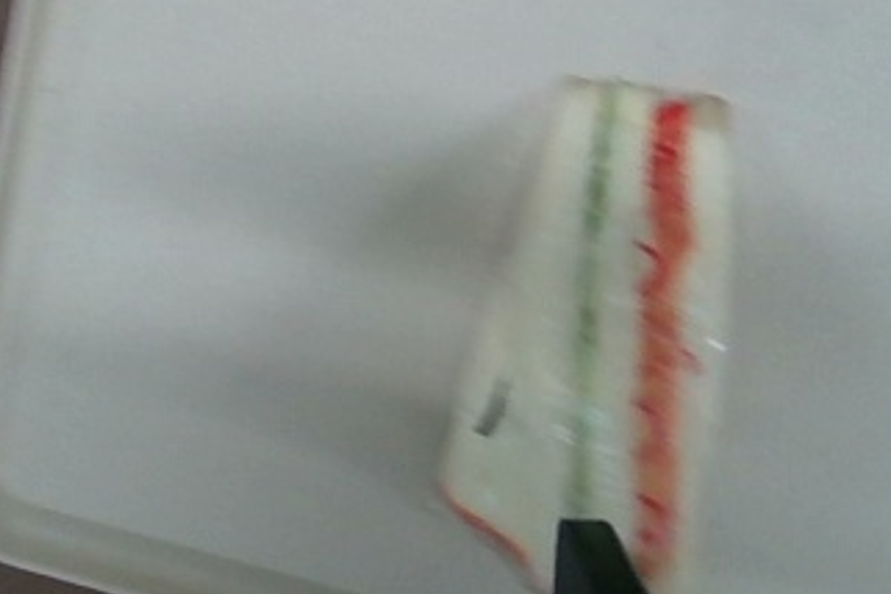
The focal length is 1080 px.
Which way is the sandwich near 612,340, left or right of the gripper jaws?

right

how far left right up down to get on the tray near 237,176
Measure in centimeters. Number only. Use signs: + is right and up.

[-1.5, 2.7]

would 10 cm of forward travel leave the gripper short of the tray near 237,176

yep

How far forward is the sandwich near 612,340, measured from the fingertips along where the gripper points? Measure in centimeters. Number only.

11.8

